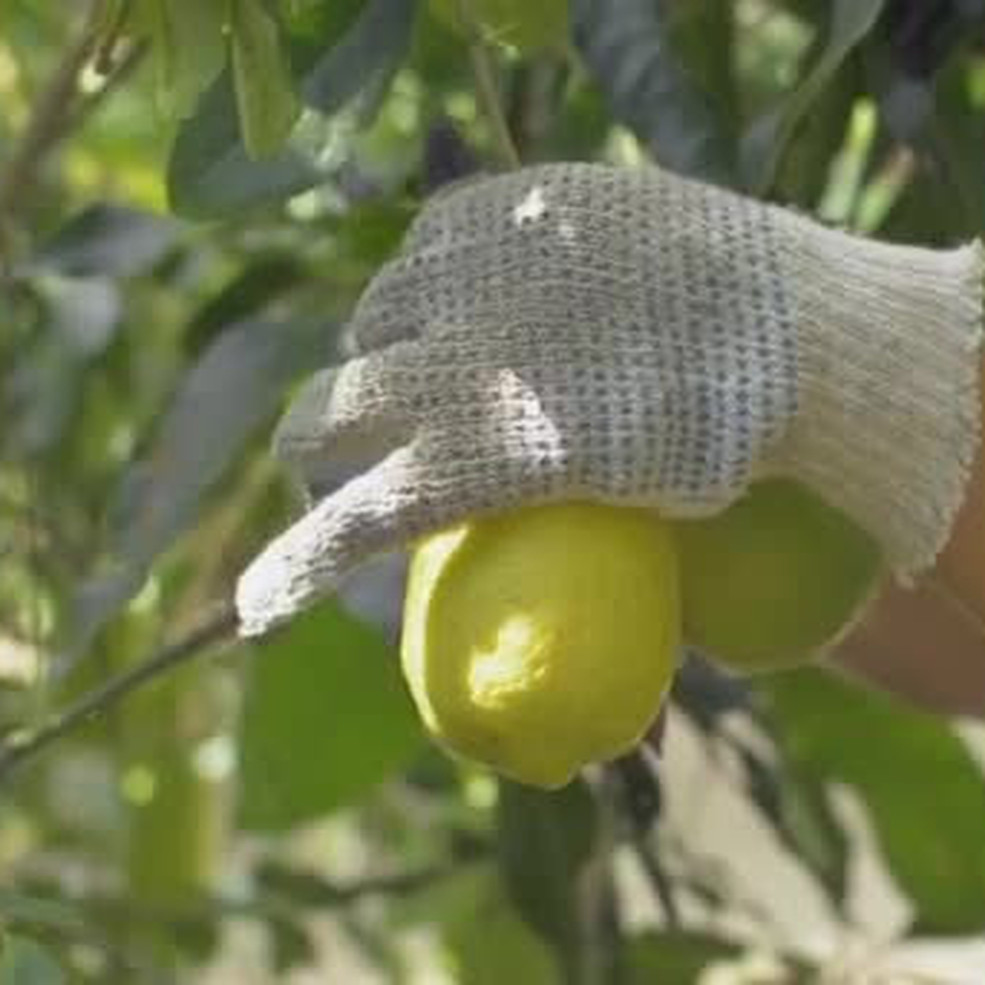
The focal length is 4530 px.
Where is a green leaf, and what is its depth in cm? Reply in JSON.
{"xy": [194, 453], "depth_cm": 139.2}
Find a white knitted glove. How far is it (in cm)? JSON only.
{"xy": [629, 372], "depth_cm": 105.5}
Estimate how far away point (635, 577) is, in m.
1.05
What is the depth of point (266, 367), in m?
1.41
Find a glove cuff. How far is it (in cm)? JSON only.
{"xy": [888, 384], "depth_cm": 106.7}
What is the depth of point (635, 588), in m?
1.05
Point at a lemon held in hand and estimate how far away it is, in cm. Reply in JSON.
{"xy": [542, 637], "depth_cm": 103.0}
